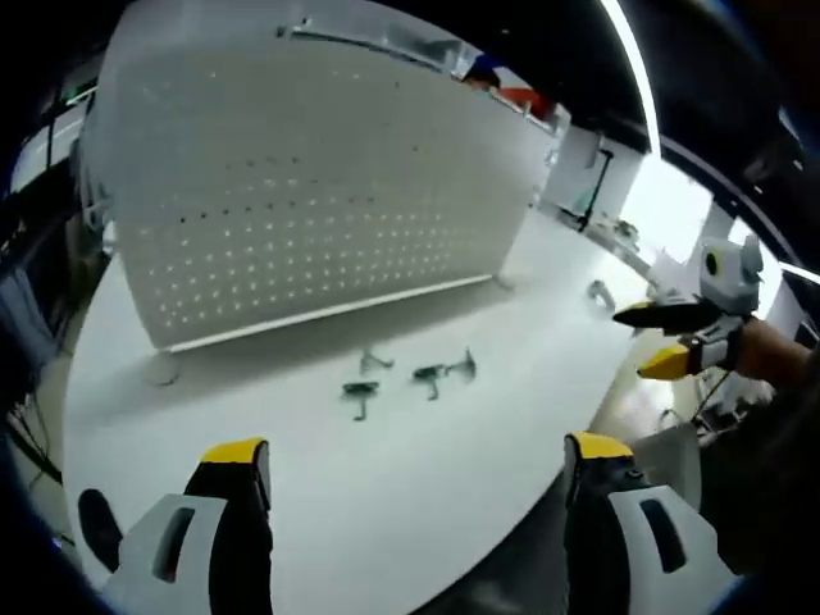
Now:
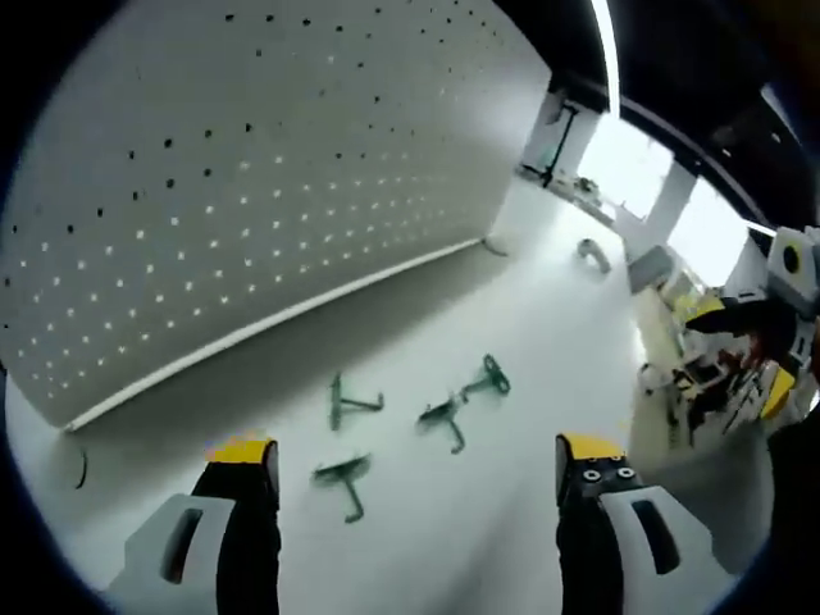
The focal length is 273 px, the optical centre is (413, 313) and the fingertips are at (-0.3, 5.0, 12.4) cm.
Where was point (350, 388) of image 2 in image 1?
[373, 353]
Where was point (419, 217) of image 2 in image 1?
[439, 250]
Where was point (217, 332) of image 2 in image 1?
[284, 313]
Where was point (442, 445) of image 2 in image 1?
[425, 394]
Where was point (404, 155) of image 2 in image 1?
[432, 195]
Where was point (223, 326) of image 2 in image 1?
[289, 310]
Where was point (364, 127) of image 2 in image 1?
[403, 169]
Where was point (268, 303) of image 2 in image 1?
[320, 300]
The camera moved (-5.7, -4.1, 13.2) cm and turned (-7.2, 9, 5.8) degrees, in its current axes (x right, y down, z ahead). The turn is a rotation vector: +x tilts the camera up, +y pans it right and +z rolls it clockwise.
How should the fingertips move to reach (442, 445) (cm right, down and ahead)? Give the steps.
Match in image 1: (425, 394)
Lens distortion: too large to triangulate
Estimated depth ≈ 19.8 cm
Right of the camera ≈ 2.3 cm
Down from the camera ≈ 10.5 cm
From the fingertips = (right, down, depth) - fingertips = (2.3, 10.5, 19.8) - (-0.3, 5.0, 12.4) = (2.6, 5.5, 7.4) cm
Between the fingers? no
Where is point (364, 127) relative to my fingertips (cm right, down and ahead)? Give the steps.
Match in image 1: (403, 169)
Lens distortion: too large to triangulate
Estimated depth ≈ 17.9 cm
Right of the camera ≈ -3.9 cm
Down from the camera ≈ -14.8 cm
From the fingertips = (right, down, depth) - fingertips = (-3.9, -14.8, 17.9) - (-0.3, 5.0, 12.4) = (-3.6, -19.8, 5.5) cm
Between the fingers? no
